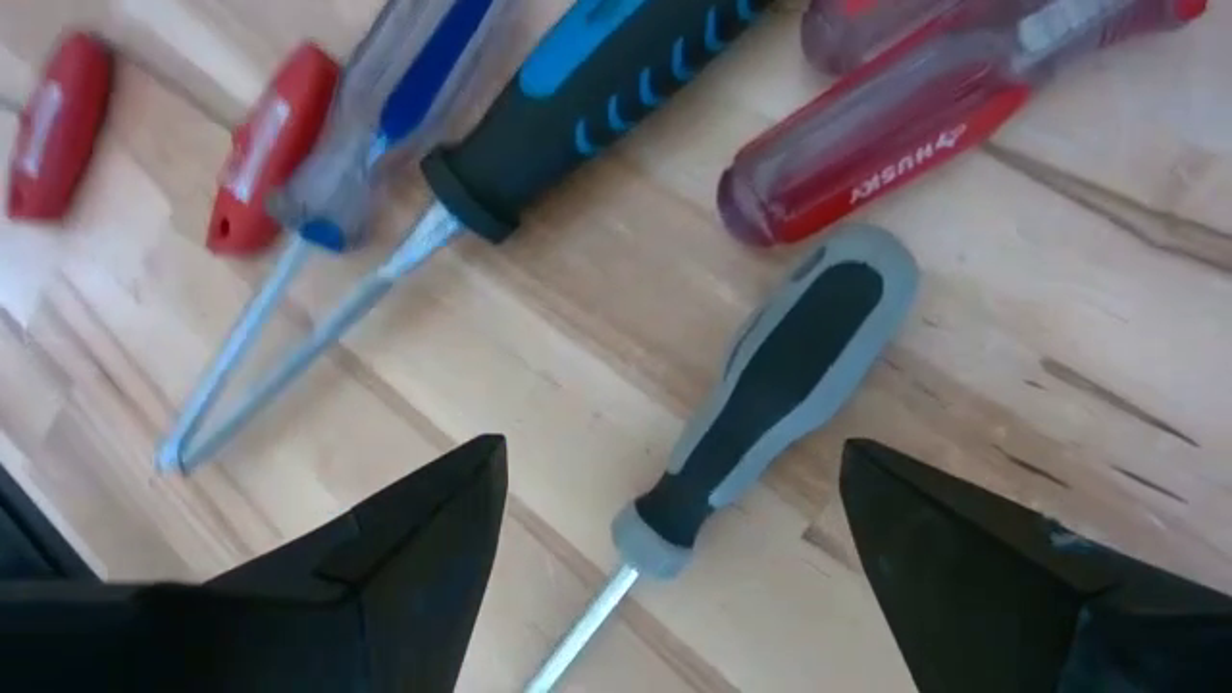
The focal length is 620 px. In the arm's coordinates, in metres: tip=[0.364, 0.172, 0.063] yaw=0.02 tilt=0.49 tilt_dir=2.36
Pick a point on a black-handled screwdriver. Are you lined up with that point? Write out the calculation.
Black-handled screwdriver: pixel (811, 343)
Where the gripper would land: (724, 423)
Offset right in the picture ≈ 0.020 m
Offset up in the picture ≈ 0.020 m
Picture right, in the arm's axes = (cos(yaw), sin(yaw)) = (cos(0.02), sin(0.02)) = (1.000, 0.020)
Picture up, in the arm's axes = (-sin(yaw), cos(yaw)) = (-0.020, 1.000)
Move = offset right × picture right + offset up × picture up = 0.020 × (1.000, 0.020) + 0.020 × (-0.020, 1.000) = (0.020, 0.020) m
Target = tip + move = (0.364, 0.172) + (0.020, 0.020) = (0.384, 0.192) m
Length of the move = √(0.020² + 0.020²) = 0.028 m
Lined up (within 0.02 m)? 0.028 ≥ 0.02, so no
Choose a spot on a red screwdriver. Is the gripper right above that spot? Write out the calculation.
Red screwdriver: pixel (930, 97)
Where the gripper would land: (724, 423)
Offset right in the picture ≈ 0.044 m
Offset up in the picture ≈ 0.073 m
Picture right, in the arm's axes = (cos(yaw), sin(yaw)) = (cos(0.02), sin(0.02)) = (1.000, 0.020)
Picture up, in the arm's axes = (-sin(yaw), cos(yaw)) = (-0.020, 1.000)
Move = offset right × picture right + offset up × picture up = 0.044 × (1.000, 0.020) + 0.073 × (-0.020, 1.000) = (0.043, 0.074) m
Target = tip + move = (0.364, 0.172) + (0.043, 0.074) = (0.407, 0.246) m
Length of the move = √(0.043² + 0.074²) = 0.086 m
Lined up (within 0.02 m)? 0.086 ≥ 0.02, so no
